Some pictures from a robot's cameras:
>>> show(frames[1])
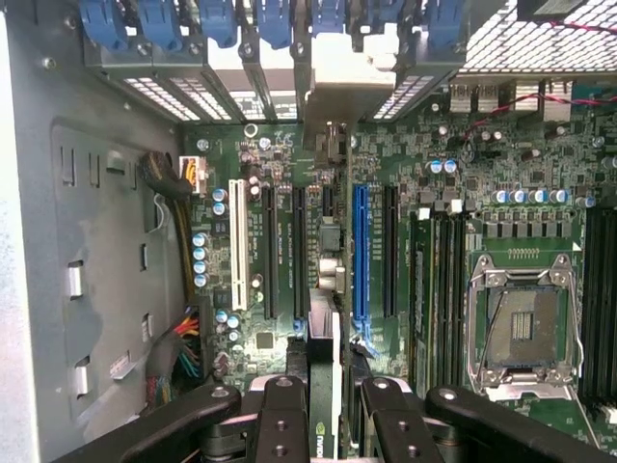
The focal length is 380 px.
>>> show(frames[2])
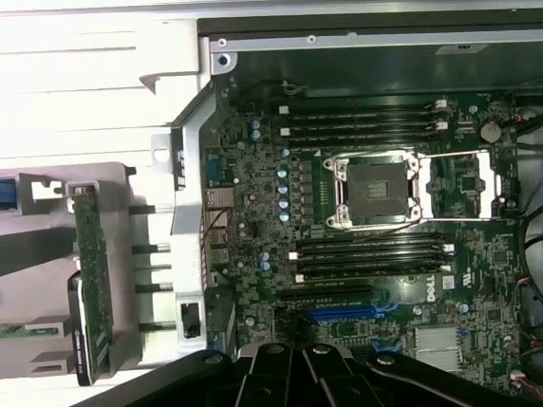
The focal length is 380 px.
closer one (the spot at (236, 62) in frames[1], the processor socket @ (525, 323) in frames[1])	the spot at (236, 62) in frames[1]
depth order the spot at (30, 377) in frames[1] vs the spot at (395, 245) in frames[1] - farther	the spot at (395, 245) in frames[1]
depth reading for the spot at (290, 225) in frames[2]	35.9 cm
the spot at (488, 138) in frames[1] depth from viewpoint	24.6 cm
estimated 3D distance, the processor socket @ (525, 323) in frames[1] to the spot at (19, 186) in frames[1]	29.6 cm
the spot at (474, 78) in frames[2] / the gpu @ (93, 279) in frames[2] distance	36.6 cm
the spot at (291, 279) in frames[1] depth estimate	26.4 cm
